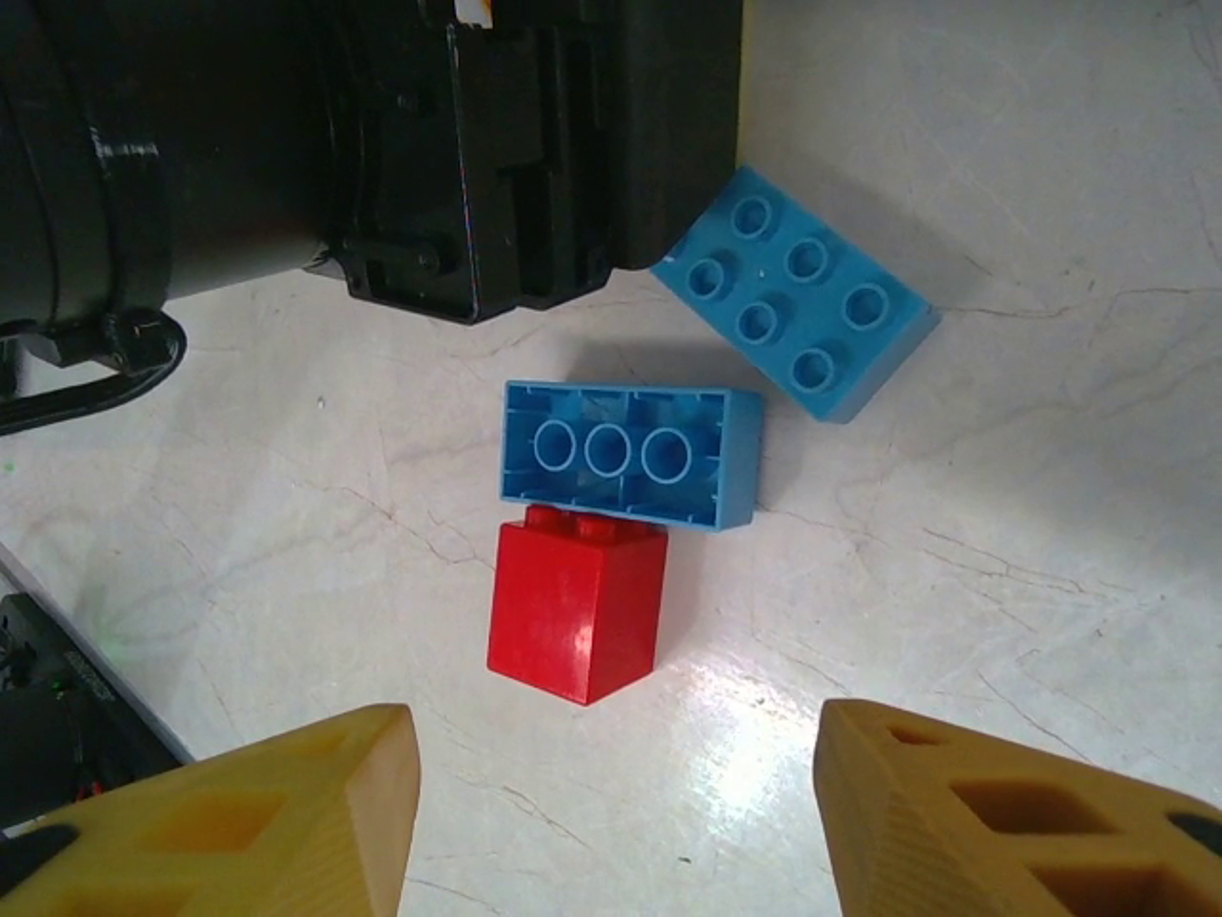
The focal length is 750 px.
Can I get the width of the red lego? Use centimetres. Reply in plain English. Answer: 4.4cm wide.
How far is the red lego from where the picture was taken? Use centimetres. Reply in plain English. Answer: It's 17.6cm away.
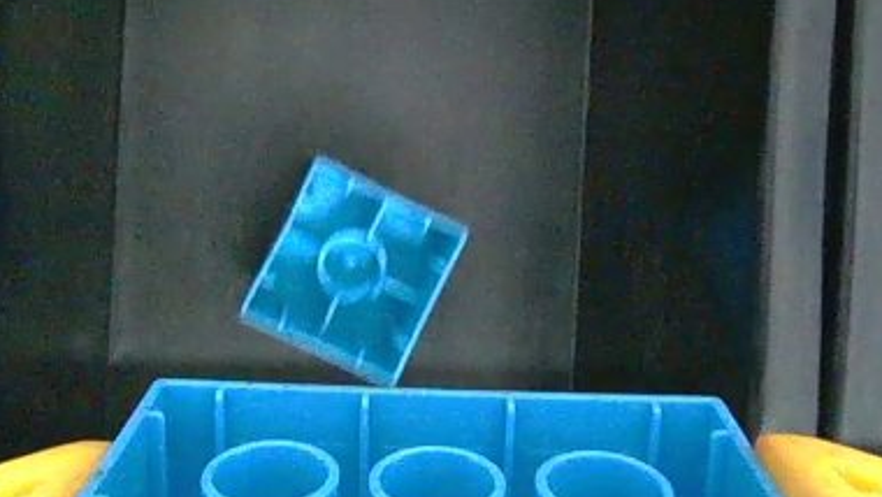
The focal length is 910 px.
Can I get the width of the small blue lego? Use centimetres. Reply in plain English. Answer: 3.2cm wide.
How far is the small blue lego from where the picture was taken? Use centimetres. Reply in plain English. Answer: It's 17.3cm away.
